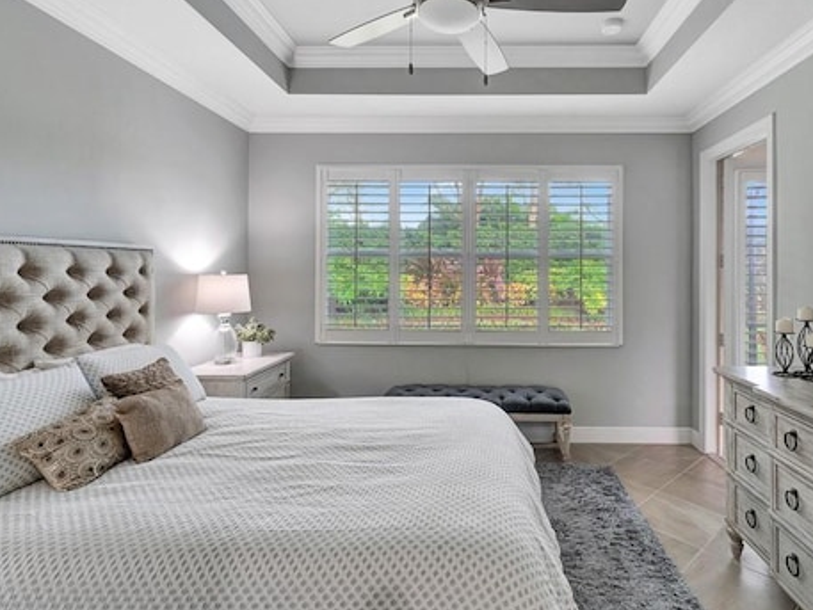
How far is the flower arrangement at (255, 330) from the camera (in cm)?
359.0
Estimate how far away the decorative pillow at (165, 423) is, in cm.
184.7
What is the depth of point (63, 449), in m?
1.606
